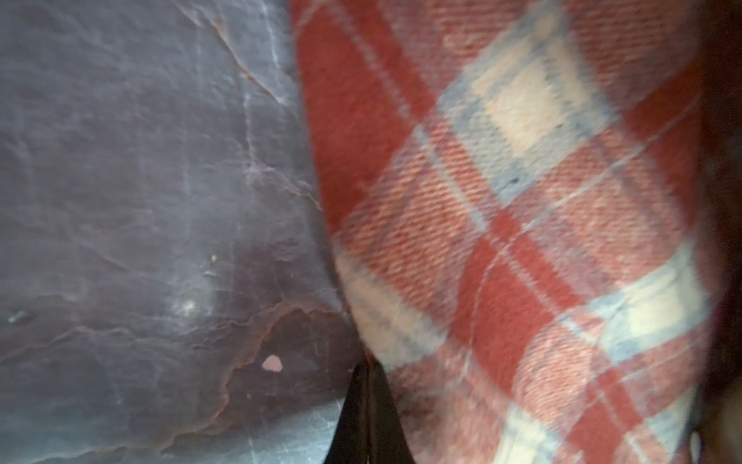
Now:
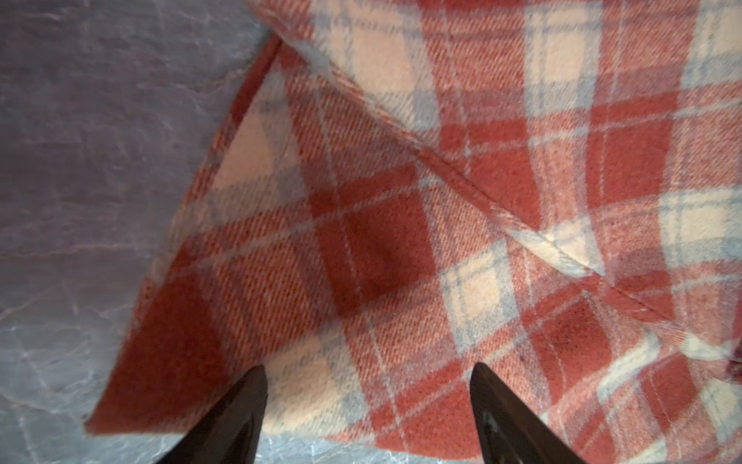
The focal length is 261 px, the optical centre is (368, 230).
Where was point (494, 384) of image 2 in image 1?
on the gripper
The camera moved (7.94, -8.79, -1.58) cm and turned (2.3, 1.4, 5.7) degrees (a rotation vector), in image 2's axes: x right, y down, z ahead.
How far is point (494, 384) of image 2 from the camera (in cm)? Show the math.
In image 1: it moves with the camera, so can't triangulate
Estimated depth ~ 8.0 cm
